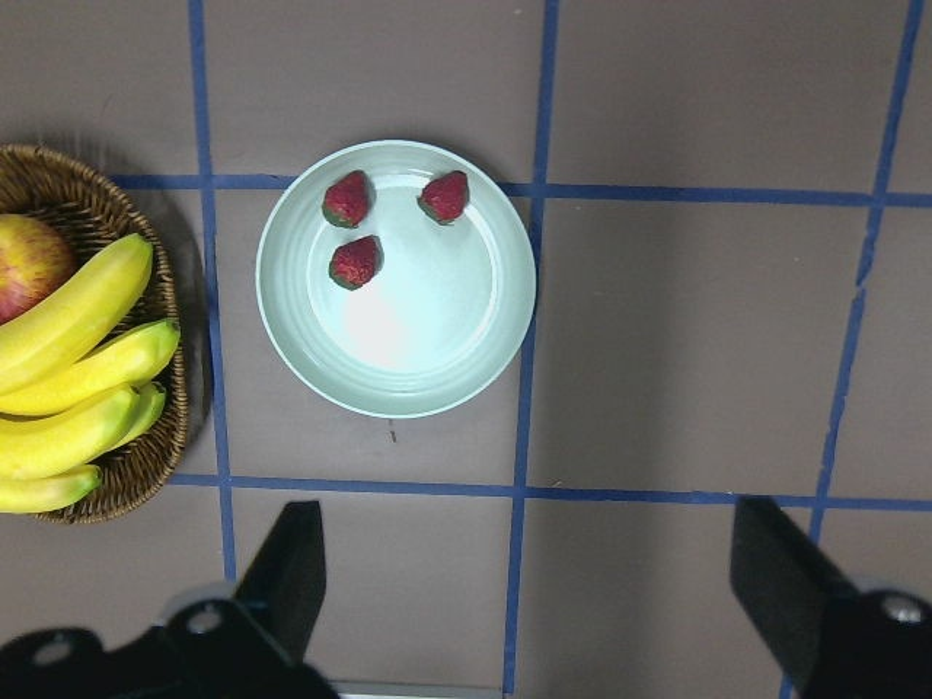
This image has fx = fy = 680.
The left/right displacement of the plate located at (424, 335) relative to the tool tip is 5.8 cm left.
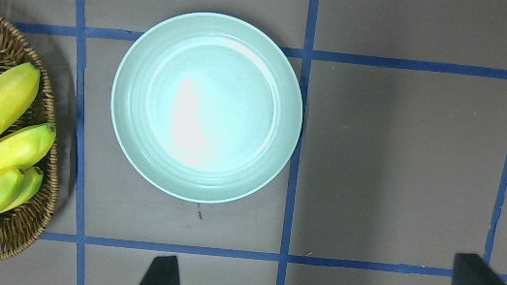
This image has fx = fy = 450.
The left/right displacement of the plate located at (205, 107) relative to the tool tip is 9.9 cm left.
